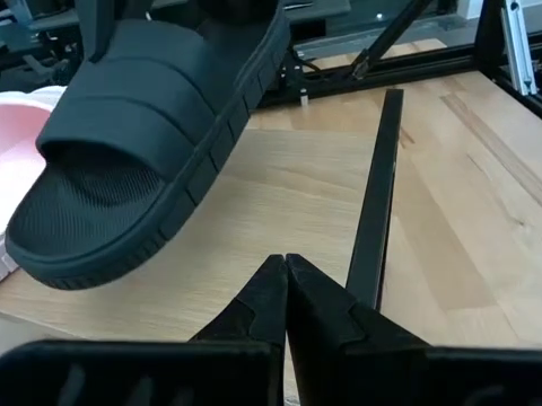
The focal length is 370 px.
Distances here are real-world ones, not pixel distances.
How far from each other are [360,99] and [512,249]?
14.00 inches

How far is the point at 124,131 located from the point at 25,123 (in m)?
0.154

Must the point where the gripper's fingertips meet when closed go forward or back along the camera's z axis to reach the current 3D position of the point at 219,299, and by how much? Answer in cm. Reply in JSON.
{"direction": "forward", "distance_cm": 7.4}

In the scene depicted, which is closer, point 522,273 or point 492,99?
point 522,273

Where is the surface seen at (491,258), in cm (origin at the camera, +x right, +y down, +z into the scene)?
(20.7, 5.3, 35.2)

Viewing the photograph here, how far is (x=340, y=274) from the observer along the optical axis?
182 mm

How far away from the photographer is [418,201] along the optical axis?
423 mm

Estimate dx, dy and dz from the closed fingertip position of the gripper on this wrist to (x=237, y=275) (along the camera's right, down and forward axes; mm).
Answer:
(-22, 18, 84)

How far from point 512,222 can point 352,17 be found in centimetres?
63.3

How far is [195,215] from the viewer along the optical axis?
0.240 meters

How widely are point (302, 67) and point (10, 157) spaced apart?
1.764 feet

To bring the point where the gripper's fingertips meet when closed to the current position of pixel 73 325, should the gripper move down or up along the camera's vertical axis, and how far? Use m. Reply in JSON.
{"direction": "down", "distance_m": 0.044}

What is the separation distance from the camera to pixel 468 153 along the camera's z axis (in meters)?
0.474

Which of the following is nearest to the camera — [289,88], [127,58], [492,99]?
[127,58]

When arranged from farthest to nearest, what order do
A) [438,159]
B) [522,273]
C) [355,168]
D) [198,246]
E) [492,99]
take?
[492,99], [438,159], [522,273], [355,168], [198,246]

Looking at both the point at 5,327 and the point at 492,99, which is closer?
the point at 5,327

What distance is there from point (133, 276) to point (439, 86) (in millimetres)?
593

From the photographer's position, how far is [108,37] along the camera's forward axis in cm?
18.9

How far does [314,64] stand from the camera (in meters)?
0.692

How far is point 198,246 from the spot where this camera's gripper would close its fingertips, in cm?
11.8

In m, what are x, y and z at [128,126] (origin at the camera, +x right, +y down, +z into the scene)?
(-0.067, -0.036, 0.167)

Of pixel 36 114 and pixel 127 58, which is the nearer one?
pixel 127 58

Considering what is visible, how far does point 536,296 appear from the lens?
12.48 inches

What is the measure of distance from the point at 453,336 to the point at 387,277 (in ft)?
0.239

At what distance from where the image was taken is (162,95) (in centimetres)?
17.5

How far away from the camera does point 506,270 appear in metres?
0.340

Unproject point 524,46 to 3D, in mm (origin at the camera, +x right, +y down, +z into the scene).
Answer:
(381, -236, 569)
